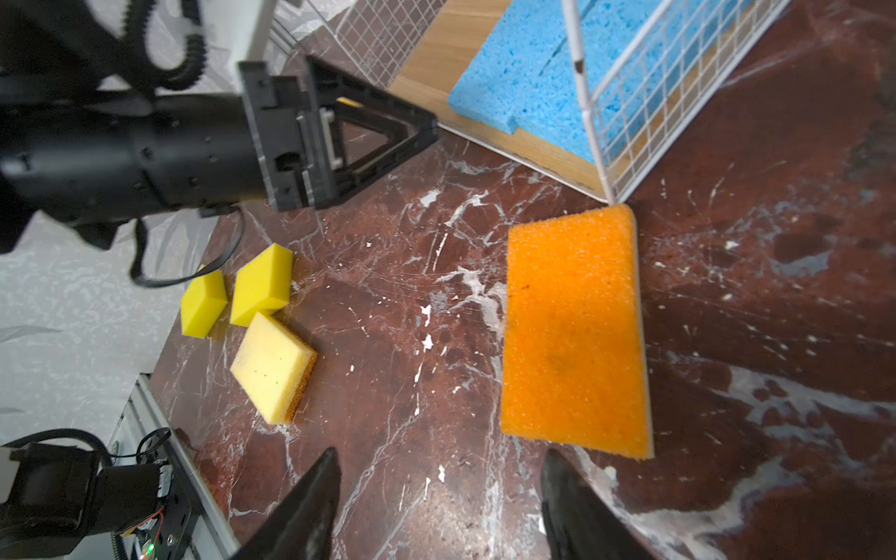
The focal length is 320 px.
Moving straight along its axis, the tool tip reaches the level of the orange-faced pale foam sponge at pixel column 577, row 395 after 54 mm.
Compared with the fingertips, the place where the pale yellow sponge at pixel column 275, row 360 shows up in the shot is higher.
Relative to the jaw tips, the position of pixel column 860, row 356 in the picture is higher.
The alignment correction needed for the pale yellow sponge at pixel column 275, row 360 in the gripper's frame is 157 mm left and 120 mm down.
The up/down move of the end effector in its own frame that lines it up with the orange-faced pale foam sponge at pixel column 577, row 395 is 30 mm down.
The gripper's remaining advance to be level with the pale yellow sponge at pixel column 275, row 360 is 189 mm.
